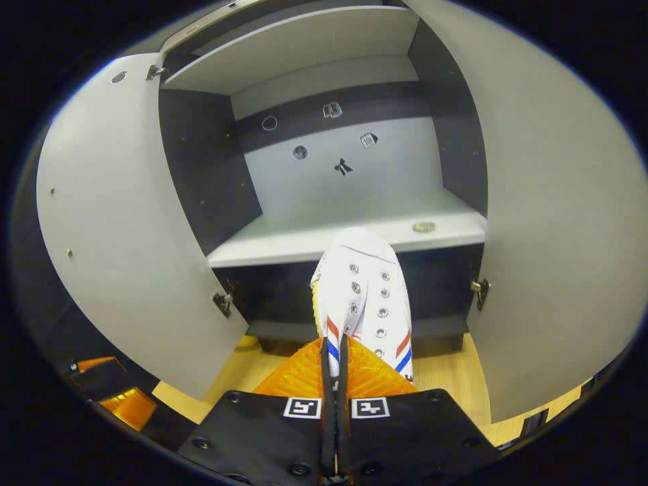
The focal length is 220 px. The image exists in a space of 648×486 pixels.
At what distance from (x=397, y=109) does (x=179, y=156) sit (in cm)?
46.9

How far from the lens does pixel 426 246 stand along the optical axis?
24.8cm

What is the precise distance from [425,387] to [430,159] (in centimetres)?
56.8

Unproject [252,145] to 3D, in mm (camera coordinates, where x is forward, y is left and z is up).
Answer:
(490, 190, 289)

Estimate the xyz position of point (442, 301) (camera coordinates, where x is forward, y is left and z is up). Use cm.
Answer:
(37.7, -23.9, -13.4)

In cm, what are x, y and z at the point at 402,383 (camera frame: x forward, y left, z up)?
(7.9, -3.7, -7.7)

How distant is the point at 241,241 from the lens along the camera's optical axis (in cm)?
38.8

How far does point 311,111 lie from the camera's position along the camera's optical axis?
0.423 meters

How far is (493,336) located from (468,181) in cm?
27.9

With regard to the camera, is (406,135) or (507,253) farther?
(406,135)

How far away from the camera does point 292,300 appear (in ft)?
1.629

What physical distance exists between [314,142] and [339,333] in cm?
47.5

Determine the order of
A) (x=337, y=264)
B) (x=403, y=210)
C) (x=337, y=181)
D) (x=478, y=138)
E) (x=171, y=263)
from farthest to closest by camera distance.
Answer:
(x=337, y=181)
(x=403, y=210)
(x=171, y=263)
(x=478, y=138)
(x=337, y=264)

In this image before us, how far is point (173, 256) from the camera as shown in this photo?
283 millimetres

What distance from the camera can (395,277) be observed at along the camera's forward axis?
16.8 cm

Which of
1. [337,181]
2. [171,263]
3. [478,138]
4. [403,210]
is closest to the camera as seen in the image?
[478,138]

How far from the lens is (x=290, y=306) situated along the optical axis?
18.77 inches

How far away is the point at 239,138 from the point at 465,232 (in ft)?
1.854

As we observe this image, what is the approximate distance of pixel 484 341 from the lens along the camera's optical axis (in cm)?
21.7

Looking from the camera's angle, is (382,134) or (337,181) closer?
(382,134)

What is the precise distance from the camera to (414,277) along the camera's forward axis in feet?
1.540

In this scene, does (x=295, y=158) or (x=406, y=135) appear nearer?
(x=406, y=135)

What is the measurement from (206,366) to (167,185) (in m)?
0.357
